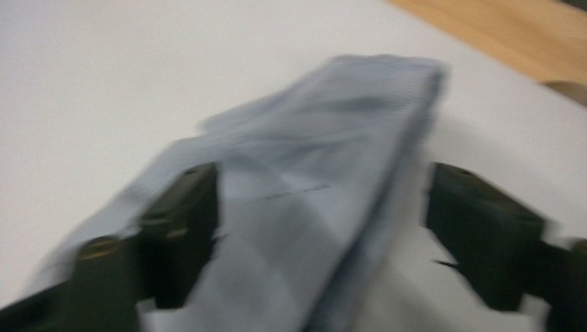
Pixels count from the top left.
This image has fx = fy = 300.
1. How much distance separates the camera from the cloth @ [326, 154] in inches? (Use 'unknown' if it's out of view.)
6.5
